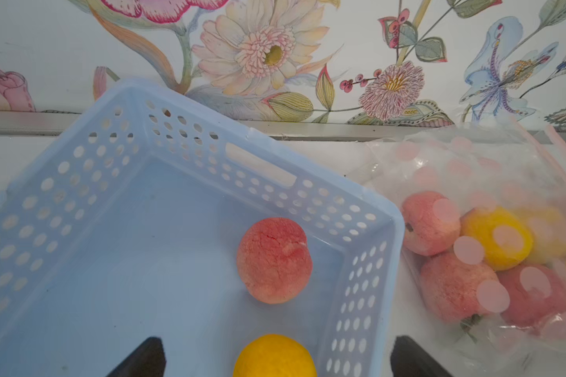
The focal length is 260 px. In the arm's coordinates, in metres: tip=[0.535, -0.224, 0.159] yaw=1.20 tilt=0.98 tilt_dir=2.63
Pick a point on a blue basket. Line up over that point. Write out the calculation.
Blue basket: pixel (70, 187)
Going straight down, the gripper lands at: (249, 354)
Gap right in the picture ≈ -0.140 m
Gap up in the picture ≈ 0.102 m
Picture right, in the arm's axes = (cos(yaw), sin(yaw)) = (cos(1.20), sin(1.20)) = (0.362, 0.932)
Picture up, in the arm's axes = (-sin(yaw), cos(yaw)) = (-0.932, 0.362)
Move = gap right * picture right + gap up * picture up = -0.140 * (0.362, 0.932) + 0.102 * (-0.932, 0.362) = (-0.146, -0.094) m
Target = tip + move = (0.535, -0.224) + (-0.146, -0.094) = (0.389, -0.318) m
Length of the move = sqrt((-0.146)^2 + (-0.094)^2) = 0.174 m
Already lined up (within 0.02 m)? 0.174 >= 0.02, so no
